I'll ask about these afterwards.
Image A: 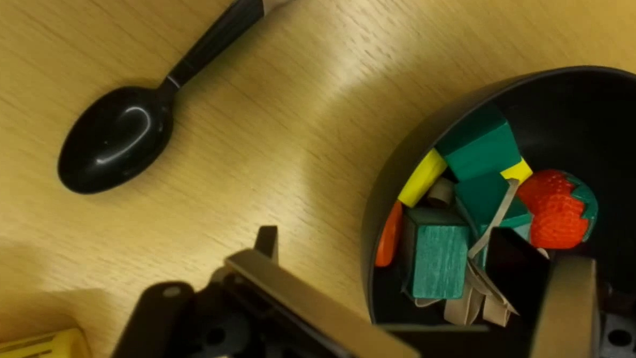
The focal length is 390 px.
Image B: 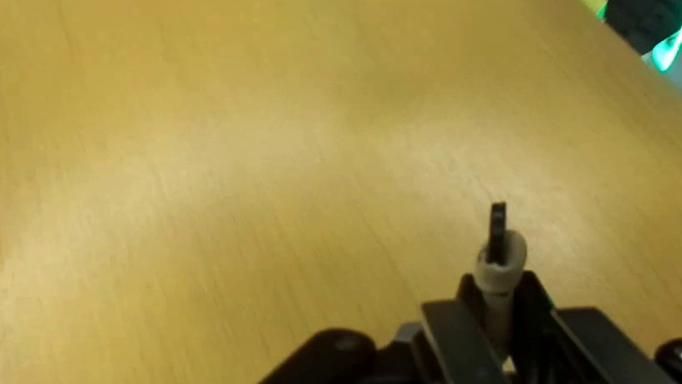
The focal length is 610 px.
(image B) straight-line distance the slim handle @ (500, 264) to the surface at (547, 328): 19 millimeters
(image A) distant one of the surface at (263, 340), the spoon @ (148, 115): the spoon @ (148, 115)
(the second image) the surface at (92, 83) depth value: 436 millimeters
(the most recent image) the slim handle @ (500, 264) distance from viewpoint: 145 millimeters
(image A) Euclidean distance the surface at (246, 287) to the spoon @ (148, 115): 106 millimeters
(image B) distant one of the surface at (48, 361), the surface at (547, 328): the surface at (48, 361)
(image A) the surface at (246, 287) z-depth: 107 millimeters
